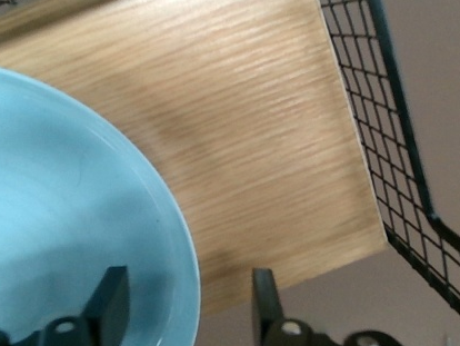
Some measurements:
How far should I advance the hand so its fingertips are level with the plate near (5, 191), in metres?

About 0.007 metres.

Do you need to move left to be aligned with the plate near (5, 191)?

yep

